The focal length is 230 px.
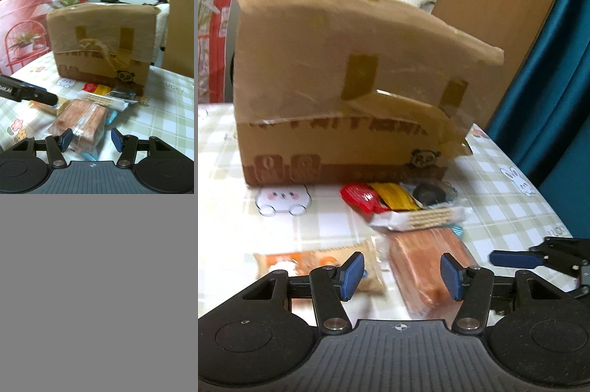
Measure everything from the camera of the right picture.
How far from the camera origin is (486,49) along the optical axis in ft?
0.703

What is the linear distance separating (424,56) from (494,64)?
0.101 m

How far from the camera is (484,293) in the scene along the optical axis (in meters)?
0.073

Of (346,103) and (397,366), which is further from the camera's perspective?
(346,103)

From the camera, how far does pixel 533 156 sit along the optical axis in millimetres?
657

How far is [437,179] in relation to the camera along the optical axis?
14.44 inches

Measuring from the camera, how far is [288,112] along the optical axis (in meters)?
0.199

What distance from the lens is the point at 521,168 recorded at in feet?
2.338

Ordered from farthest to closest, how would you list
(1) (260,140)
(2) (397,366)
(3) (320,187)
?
(3) (320,187)
(1) (260,140)
(2) (397,366)

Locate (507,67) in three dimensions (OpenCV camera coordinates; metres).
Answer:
(0.371, -0.431, 0.604)

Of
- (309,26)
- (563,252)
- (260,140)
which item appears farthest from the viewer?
(260,140)

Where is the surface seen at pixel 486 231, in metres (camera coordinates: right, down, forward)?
(0.152, 0.058, 0.353)

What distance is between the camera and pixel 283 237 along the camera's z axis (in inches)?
9.69

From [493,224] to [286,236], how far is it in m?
0.327

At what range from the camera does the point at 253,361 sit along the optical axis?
0.126 feet

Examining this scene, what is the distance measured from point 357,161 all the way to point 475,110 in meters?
0.168

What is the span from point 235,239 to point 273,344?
0.767 feet

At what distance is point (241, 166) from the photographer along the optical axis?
0.297 metres

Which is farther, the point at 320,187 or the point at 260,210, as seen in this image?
the point at 320,187

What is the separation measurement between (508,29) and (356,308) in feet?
2.670

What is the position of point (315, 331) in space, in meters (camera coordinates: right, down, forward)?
(-0.025, 0.041, 0.058)

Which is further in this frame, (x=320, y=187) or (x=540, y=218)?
(x=540, y=218)

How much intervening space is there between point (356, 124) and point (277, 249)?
0.168 meters
